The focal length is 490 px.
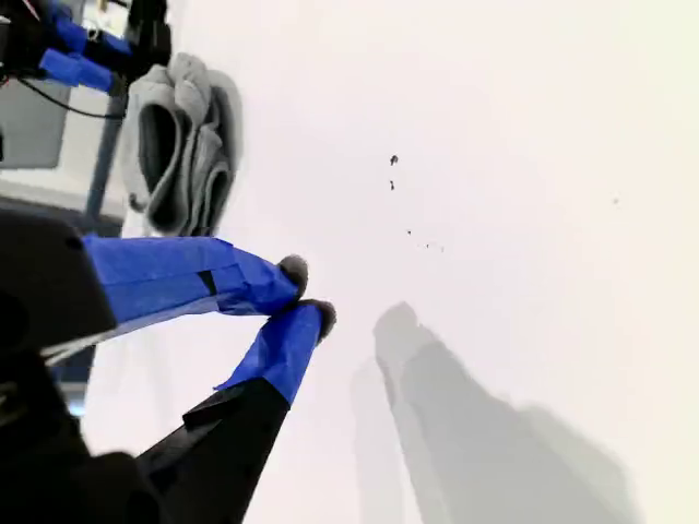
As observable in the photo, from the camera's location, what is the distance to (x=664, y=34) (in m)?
0.096

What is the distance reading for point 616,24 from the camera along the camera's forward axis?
4.10 inches

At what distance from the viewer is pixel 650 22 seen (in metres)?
0.098

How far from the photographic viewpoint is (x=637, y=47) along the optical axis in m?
0.100

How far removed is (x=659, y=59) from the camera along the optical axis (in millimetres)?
96
